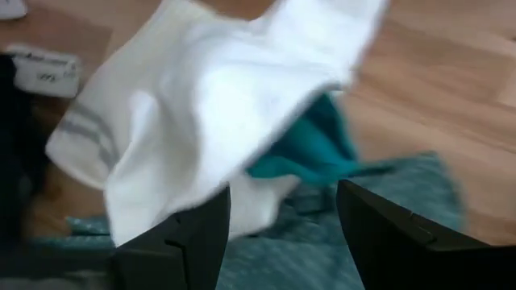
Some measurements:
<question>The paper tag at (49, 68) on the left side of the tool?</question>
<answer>Yes</answer>
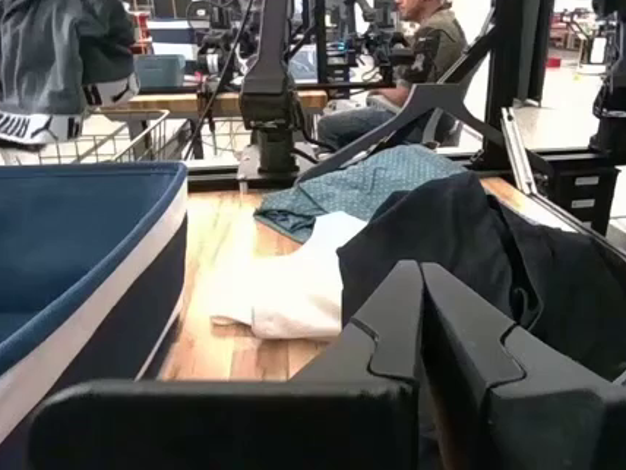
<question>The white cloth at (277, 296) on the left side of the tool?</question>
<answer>Yes</answer>
